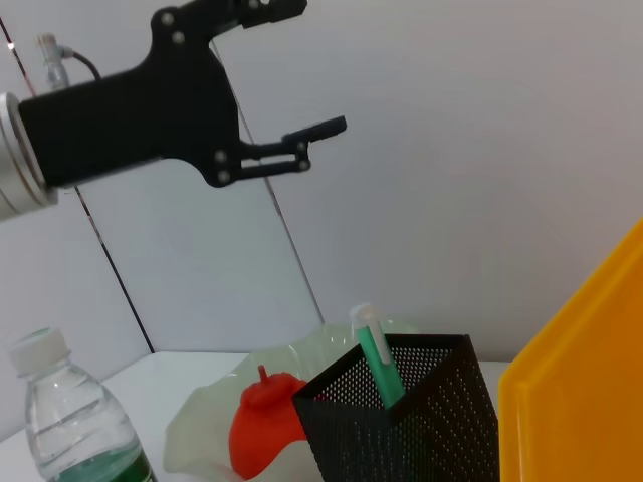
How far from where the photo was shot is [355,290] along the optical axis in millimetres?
602

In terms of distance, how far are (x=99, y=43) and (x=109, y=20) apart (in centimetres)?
3.9

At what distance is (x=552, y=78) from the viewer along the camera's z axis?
0.400 meters

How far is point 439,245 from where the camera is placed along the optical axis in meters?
0.512

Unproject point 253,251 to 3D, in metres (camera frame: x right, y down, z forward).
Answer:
(-0.084, 0.010, 0.685)

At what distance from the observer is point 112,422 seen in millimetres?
386

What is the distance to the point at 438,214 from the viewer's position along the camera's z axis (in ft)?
1.639

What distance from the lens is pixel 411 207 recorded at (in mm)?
515

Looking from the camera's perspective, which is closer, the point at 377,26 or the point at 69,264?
the point at 377,26

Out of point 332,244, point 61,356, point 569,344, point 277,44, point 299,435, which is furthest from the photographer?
point 332,244

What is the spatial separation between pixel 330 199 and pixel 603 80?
262 millimetres

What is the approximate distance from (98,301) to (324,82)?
21.99 inches

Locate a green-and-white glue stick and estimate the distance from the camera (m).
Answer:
[374, 353], 0.347 m

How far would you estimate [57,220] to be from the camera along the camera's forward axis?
34.47 inches

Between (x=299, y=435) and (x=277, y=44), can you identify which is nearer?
(x=299, y=435)

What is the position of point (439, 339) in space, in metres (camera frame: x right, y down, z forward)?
(0.061, 0.053, 0.331)

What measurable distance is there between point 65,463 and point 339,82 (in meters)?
0.345

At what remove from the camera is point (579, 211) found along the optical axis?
425 millimetres
